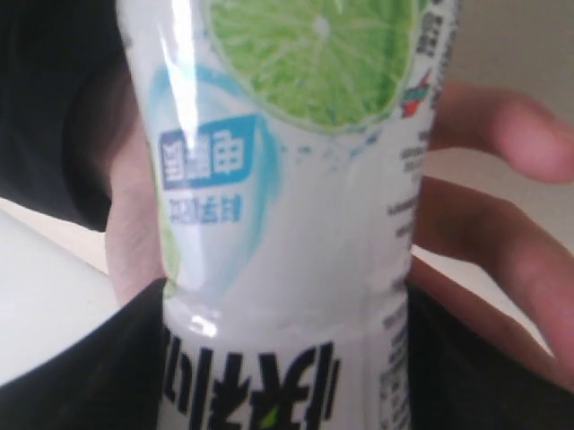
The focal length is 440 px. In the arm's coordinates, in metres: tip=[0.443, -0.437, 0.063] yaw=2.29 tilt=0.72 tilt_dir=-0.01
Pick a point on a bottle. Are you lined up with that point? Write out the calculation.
Bottle: pixel (296, 178)
Spot straight below the gripper: (397, 140)
Error right in the image ≈ 0.000 m
Error up in the image ≈ 0.055 m (measured in the arm's xy plane; from this camera angle, the point appears below the landing spot)
Image right, in the arm's axes = (cos(yaw), sin(yaw)) = (cos(2.29), sin(2.29)) = (-0.659, 0.752)
Image up, in the arm's axes = (-sin(yaw), cos(yaw)) = (-0.752, -0.659)
Move = error right × image right + error up × image up = 0.000 × (-0.659, 0.752) + 0.055 × (-0.752, -0.659) = (-0.041, -0.036) m
Target = tip + move = (0.443, -0.437) + (-0.041, -0.036) = (0.402, -0.473) m
Length of the move = √((-0.041)² + (-0.036)²) = 0.055 m
Lined up (within 0.02 m)? 0.055 ≥ 0.02, so no
